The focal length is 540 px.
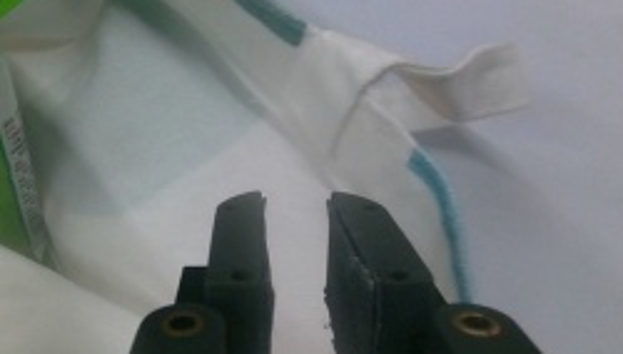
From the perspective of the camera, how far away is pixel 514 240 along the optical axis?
0.752ft

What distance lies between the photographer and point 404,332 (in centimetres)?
7.5

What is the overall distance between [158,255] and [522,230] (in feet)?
0.481

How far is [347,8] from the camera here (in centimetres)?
29.4

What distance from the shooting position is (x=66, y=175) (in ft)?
0.635

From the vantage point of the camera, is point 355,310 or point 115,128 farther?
point 115,128

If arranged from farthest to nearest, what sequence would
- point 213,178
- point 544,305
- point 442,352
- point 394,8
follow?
1. point 394,8
2. point 544,305
3. point 213,178
4. point 442,352

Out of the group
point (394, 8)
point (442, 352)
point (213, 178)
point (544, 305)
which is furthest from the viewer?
point (394, 8)

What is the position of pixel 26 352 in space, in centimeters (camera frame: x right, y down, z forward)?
(-8.1, 5.0, 14.3)

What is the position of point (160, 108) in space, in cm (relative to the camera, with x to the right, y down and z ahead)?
(-5.6, -2.5, 19.7)

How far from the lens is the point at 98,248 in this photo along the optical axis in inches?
7.37

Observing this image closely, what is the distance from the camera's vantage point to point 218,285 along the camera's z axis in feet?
0.246

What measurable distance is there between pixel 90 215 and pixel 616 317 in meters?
0.199

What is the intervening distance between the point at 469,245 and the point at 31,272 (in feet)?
0.547

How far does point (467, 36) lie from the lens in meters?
0.282

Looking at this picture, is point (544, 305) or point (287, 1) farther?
point (287, 1)

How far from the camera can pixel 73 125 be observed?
196 mm

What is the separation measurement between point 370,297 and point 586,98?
0.735ft

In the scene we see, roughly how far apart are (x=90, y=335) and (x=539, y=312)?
6.45 inches

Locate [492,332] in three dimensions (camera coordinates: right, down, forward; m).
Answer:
(0.022, 0.019, 0.069)

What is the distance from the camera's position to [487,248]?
228mm

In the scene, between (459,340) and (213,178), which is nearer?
(459,340)

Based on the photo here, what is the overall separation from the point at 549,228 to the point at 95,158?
0.595ft
